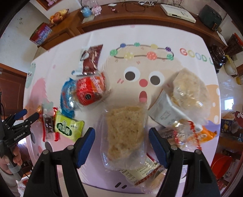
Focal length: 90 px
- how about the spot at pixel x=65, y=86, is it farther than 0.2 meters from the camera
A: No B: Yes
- A
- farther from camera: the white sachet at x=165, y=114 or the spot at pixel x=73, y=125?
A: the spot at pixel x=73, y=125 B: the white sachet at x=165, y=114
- A
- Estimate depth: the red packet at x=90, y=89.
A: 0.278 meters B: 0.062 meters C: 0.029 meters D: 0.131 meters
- D
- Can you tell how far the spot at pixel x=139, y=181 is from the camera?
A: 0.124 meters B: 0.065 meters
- A
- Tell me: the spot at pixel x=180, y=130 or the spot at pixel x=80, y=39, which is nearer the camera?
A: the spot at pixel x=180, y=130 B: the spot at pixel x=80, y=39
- A
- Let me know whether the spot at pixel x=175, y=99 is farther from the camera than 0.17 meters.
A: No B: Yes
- A
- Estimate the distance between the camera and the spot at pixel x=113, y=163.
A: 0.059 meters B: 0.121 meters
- B
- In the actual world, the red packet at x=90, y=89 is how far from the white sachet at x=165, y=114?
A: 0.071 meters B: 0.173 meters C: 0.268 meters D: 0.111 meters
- D
